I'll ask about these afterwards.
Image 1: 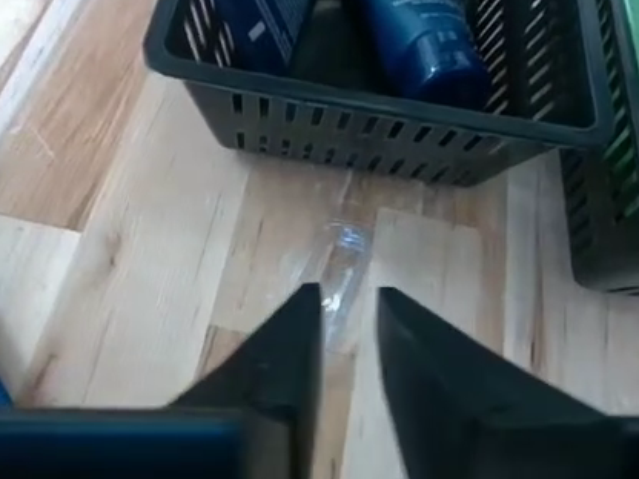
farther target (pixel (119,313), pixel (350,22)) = Pixel (350,22).
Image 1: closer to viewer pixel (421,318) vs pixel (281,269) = Pixel (421,318).
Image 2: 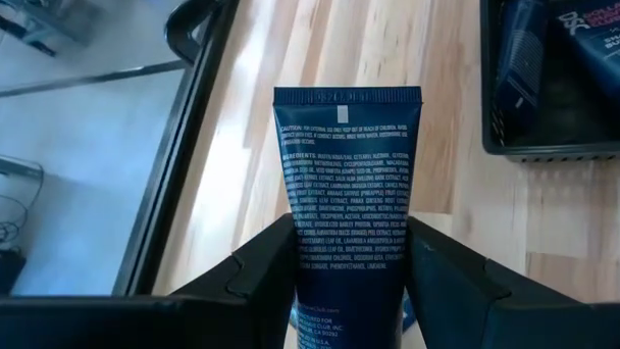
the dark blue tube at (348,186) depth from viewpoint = 3.6 inches.
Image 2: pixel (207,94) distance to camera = 15.5 inches.
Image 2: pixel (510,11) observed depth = 8.5 inches.
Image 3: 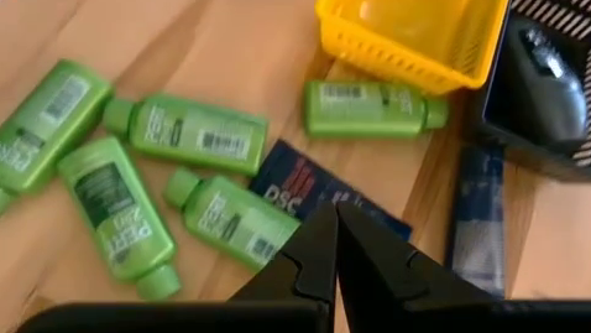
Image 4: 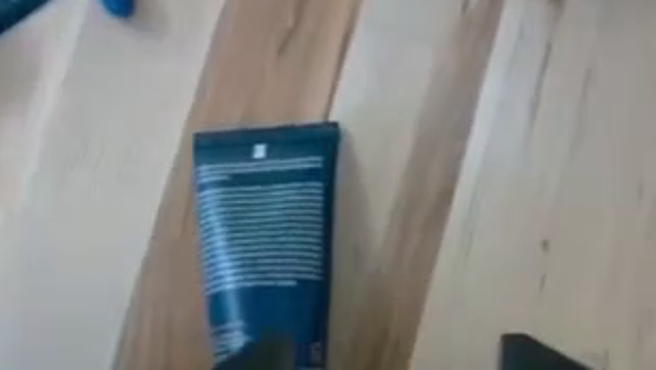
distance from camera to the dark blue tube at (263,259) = 7.7 inches.
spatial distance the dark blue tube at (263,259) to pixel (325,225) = 0.8 inches.
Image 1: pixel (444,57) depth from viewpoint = 6.0 inches.
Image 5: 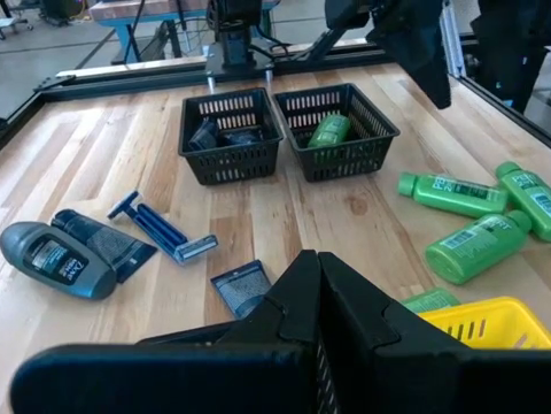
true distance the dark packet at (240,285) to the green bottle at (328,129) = 9.6 inches.
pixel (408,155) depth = 17.6 inches.
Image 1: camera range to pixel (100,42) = 6.9 inches.
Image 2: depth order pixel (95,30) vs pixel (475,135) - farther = Pixel (95,30).
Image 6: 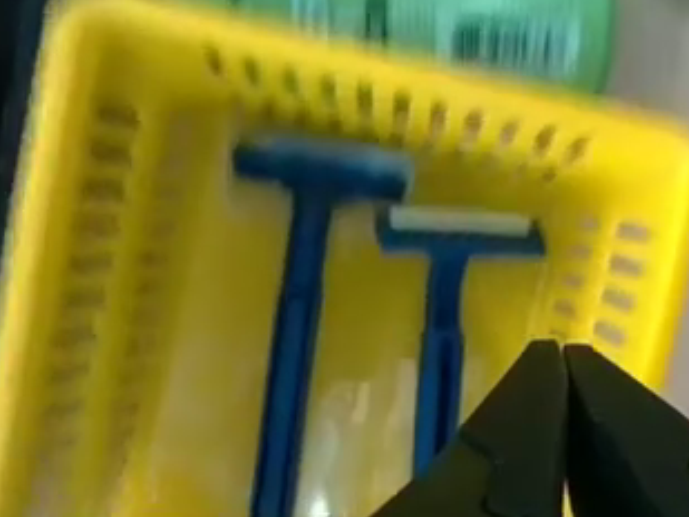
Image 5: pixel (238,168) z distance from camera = 16.4 inches.
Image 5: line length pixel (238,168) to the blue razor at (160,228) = 4.3 inches.
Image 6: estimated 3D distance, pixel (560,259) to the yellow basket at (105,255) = 3.9 inches.
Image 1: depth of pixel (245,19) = 5.9 inches.
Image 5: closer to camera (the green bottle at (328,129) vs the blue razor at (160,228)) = The blue razor.
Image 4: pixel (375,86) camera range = 8.8 inches.
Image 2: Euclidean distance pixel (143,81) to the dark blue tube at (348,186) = 98.5 inches.
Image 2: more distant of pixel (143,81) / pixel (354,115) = Pixel (143,81).
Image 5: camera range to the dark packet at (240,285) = 11.7 inches.
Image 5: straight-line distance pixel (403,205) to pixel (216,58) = 20.3 inches.
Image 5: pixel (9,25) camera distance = 198.6 inches.
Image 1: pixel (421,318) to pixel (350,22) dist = 5.6 inches.
